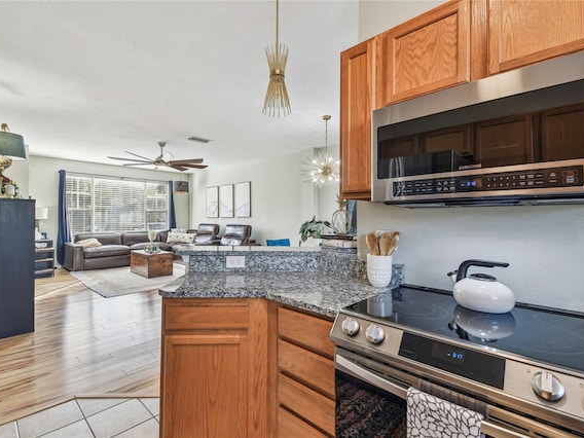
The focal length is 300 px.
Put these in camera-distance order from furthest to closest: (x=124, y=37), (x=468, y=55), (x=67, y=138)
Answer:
(x=67, y=138) → (x=124, y=37) → (x=468, y=55)

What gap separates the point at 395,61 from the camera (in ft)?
4.79

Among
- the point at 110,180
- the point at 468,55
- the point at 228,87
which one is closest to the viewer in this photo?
the point at 468,55

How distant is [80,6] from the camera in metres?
1.97

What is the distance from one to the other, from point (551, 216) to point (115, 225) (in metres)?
8.74

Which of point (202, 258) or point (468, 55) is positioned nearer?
point (468, 55)

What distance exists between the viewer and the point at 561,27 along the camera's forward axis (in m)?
1.06

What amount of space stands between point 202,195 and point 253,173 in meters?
2.40

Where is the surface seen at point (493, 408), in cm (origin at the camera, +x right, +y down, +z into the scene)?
(51, 48, 77)

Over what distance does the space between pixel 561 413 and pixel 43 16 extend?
3.31 m

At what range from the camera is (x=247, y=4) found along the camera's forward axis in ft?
6.47

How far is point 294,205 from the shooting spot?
6.47 metres

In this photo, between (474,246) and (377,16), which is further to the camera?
(377,16)

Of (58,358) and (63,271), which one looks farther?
(63,271)

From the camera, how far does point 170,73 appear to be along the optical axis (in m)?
2.89

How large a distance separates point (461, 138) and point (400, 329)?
2.57ft

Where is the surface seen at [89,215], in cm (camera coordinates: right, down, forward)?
(-511, -9, 737)

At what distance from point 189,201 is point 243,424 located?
28.5ft

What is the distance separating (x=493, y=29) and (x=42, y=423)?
3070 mm

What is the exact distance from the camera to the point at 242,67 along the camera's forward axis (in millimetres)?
2790

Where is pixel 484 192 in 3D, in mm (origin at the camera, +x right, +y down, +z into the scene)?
(714, -98, 1127)

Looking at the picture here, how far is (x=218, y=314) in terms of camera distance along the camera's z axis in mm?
1405

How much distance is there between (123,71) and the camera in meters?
2.84
